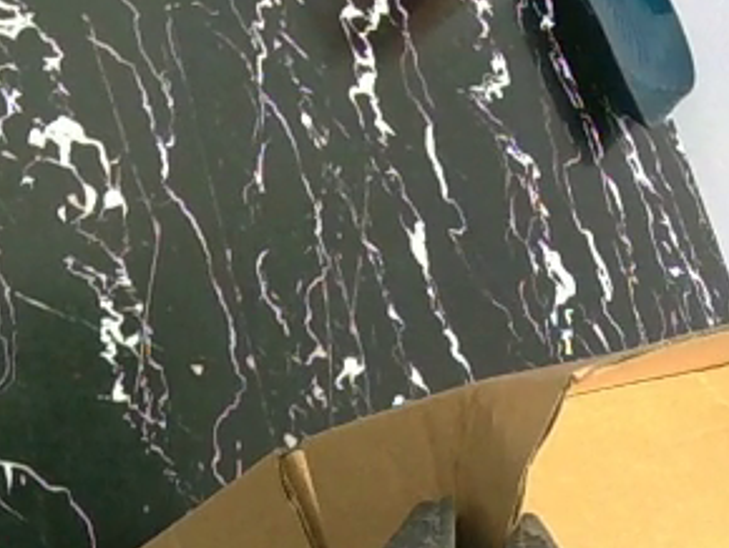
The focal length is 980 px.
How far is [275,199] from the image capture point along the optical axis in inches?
18.32

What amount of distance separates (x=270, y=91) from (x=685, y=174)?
0.442m

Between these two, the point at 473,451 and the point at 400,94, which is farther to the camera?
the point at 400,94

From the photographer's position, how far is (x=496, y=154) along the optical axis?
616 mm

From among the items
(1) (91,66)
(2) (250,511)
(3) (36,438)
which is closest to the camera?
(2) (250,511)

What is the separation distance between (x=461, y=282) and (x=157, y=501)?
0.233 m

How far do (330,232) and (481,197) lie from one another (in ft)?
0.440

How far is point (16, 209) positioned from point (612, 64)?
493 mm

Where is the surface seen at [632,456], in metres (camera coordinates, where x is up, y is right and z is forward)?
(-0.046, 0.068, 0.242)

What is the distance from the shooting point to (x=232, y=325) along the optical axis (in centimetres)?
41.5

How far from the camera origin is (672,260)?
0.729 m

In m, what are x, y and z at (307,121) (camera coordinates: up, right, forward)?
(0.073, -0.026, 0.504)

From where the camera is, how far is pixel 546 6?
2.471ft

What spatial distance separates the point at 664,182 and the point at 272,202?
0.422 meters

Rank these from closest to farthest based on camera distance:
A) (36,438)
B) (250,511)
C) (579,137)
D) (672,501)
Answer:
(250,511)
(672,501)
(36,438)
(579,137)

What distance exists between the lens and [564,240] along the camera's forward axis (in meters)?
0.630

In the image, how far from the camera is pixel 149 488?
13.99 inches

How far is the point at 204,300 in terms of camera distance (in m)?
0.410

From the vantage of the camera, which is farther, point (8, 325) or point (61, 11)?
point (61, 11)

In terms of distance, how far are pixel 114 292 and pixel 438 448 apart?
0.810 ft

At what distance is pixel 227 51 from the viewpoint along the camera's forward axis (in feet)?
1.596

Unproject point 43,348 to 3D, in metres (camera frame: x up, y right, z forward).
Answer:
(-0.027, -0.110, 0.355)

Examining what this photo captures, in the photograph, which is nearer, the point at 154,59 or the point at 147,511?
the point at 147,511
